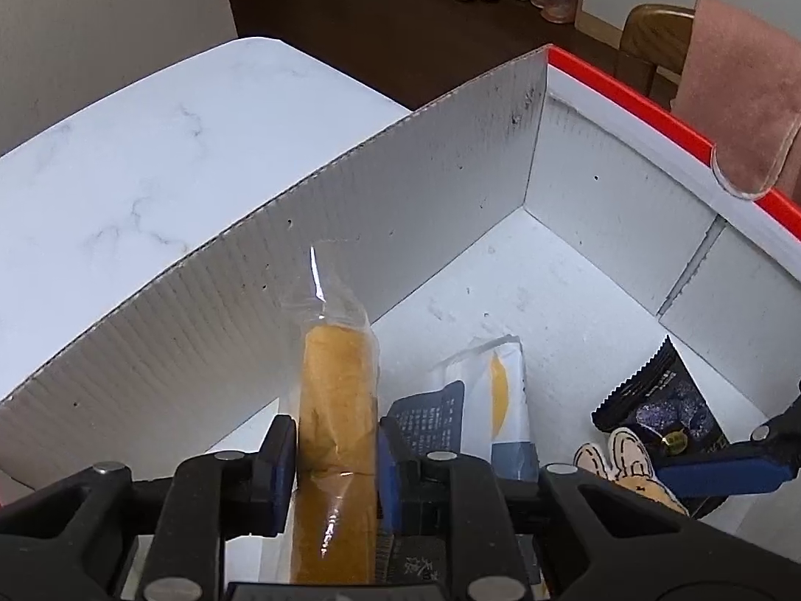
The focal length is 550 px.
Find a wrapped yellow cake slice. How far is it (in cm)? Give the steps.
Position in the image: (338, 397)
Endpoints: (297, 415), (378, 417)
Size in pixels = √((378 - 297)² + (417 - 415)²) = 81 px
Physical size ≈ 2.1 cm
Distance from the camera = focal length × physical size / size in pixels = 550 × 2.1 / 81 = 14.3 cm
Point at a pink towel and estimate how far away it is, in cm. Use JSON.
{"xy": [762, 102], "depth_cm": 36.2}
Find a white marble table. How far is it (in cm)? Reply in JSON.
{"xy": [10, 220], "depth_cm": 34.6}
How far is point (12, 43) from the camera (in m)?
0.861
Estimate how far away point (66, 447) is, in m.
0.174
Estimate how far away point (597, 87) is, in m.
0.205
